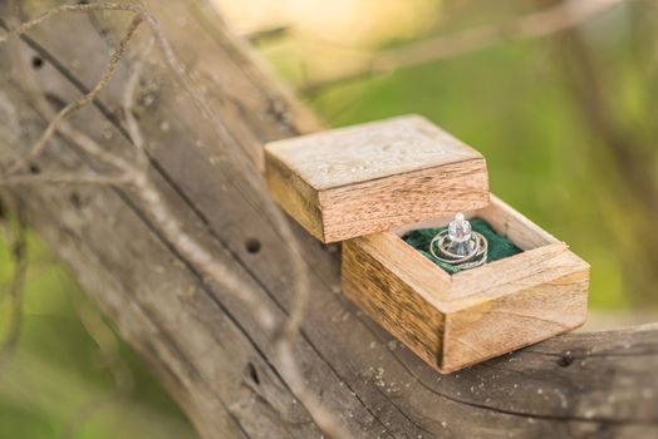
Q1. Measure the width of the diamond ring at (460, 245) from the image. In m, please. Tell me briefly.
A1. Just about 0.020m.

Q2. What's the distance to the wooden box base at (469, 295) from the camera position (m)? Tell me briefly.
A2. Estimated at 0.424m.

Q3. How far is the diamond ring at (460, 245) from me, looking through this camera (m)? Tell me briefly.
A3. Maybe 0.451m.

